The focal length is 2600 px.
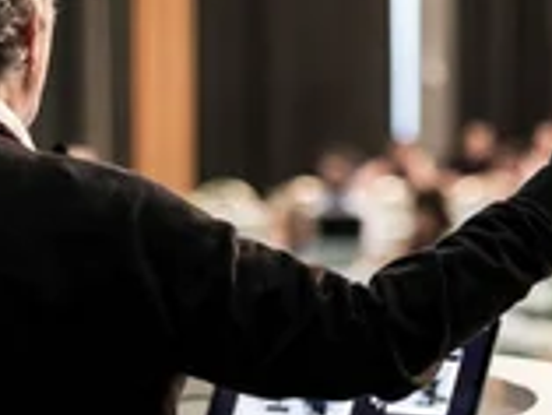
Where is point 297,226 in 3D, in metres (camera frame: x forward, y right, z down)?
(10.89, 0.09, 0.08)

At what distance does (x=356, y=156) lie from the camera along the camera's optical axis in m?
13.6

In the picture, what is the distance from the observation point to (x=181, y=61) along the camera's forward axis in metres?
13.6

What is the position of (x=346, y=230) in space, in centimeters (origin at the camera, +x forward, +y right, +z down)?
(1239, 33, 11)

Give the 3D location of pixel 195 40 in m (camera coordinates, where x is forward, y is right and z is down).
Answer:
(13.65, -0.42, -0.87)

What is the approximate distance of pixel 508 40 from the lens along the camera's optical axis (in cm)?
1438

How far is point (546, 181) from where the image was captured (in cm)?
181

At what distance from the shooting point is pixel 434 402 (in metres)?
2.34

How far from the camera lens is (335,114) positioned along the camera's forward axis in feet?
43.6

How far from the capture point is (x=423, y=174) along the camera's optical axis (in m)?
13.1

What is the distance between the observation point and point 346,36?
34.2 ft

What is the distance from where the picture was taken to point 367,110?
44.9 feet
